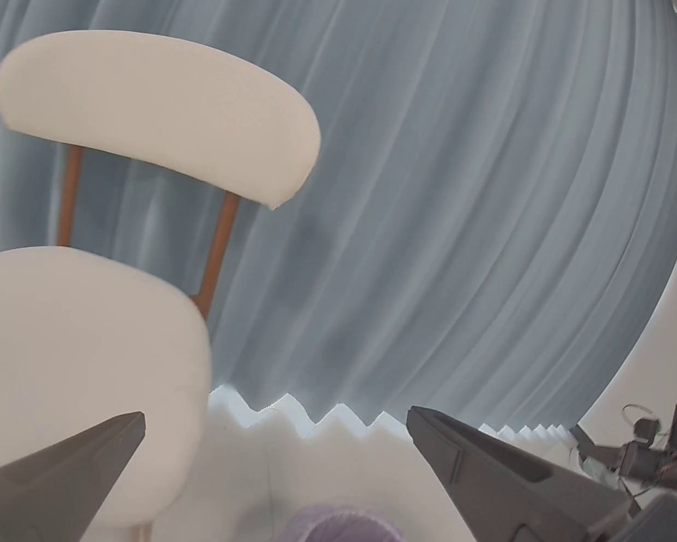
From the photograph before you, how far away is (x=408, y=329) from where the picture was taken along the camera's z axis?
85.4cm

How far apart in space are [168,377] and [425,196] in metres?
0.621

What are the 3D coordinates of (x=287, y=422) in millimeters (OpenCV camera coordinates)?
(-143, 478, 816)

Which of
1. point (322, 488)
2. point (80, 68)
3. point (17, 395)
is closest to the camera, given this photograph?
point (17, 395)

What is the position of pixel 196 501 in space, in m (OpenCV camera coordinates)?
(-0.282, 0.516, 0.457)

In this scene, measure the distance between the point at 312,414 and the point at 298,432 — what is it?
7.1 centimetres

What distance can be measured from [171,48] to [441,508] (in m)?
1.305

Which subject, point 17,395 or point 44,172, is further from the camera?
point 44,172

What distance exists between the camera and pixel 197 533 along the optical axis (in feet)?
1.300

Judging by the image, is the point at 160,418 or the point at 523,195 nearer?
the point at 160,418

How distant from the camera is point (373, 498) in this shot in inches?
27.17

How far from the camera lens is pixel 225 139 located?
1.075 feet

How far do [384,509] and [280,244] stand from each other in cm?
79.0

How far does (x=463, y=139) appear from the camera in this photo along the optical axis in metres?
0.599

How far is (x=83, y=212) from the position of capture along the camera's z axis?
0.417 metres

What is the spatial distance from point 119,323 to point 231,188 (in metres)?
0.233

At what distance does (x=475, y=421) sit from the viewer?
3.814 ft

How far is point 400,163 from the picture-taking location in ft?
2.000

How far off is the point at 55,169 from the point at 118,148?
0.198 metres

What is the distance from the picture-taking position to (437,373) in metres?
0.948

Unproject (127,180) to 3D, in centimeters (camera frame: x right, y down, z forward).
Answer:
(-42.7, -19.5, 46.4)

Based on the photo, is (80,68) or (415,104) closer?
(80,68)

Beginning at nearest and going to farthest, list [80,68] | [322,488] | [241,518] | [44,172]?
[80,68]
[44,172]
[241,518]
[322,488]
